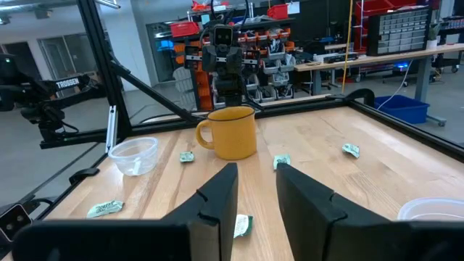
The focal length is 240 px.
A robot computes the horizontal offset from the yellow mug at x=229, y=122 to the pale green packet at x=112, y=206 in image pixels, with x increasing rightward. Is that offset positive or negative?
negative

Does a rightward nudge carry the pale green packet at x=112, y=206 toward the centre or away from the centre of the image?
toward the centre

